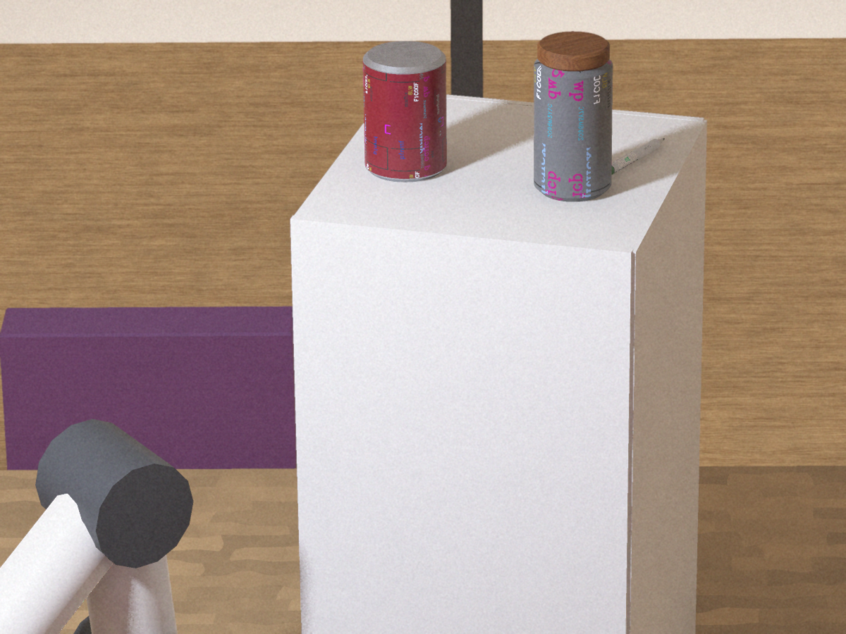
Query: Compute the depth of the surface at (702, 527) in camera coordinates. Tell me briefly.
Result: Close to 4.01 m.
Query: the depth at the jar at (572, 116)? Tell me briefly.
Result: Close to 3.36 m.
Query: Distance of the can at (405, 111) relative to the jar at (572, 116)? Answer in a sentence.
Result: The distance is about 0.16 m.
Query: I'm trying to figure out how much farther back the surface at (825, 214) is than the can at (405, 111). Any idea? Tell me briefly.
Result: About 3.45 m further away.
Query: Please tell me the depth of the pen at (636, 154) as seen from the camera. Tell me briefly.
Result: Close to 3.48 m.
